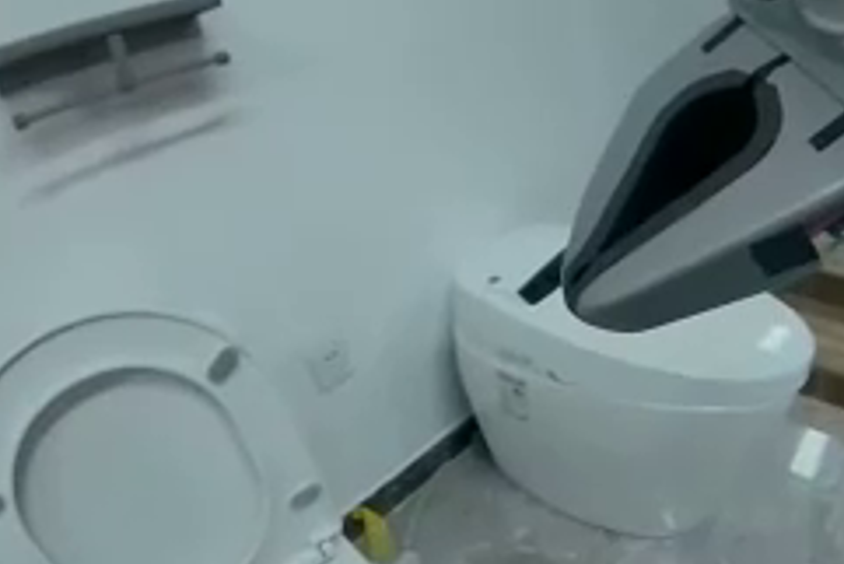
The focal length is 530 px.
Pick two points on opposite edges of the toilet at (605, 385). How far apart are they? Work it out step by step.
Real size: about 59.3 cm
Edge pixels: (457, 336), (766, 439)
Apparent size = sqrt((766 - 457)^2 + (439 - 336)^2) = 326 px
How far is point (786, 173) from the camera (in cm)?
11.7
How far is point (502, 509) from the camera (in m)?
1.173
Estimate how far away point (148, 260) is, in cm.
72.6
